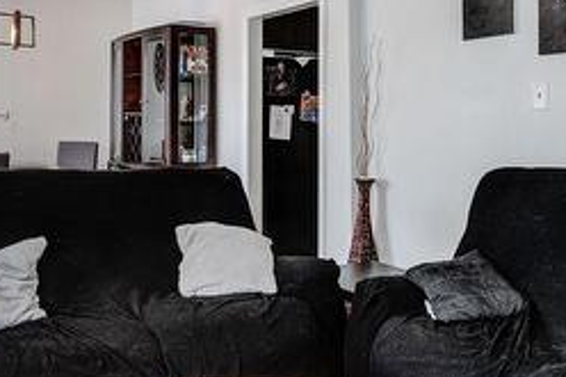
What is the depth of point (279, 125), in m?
5.082
